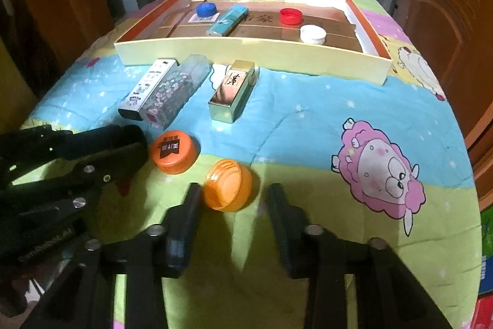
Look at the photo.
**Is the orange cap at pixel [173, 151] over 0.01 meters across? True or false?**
true

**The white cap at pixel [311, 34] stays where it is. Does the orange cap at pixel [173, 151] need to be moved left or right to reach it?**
right

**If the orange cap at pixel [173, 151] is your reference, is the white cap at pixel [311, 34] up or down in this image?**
up

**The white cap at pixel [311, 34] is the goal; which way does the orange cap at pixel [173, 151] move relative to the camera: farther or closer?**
farther

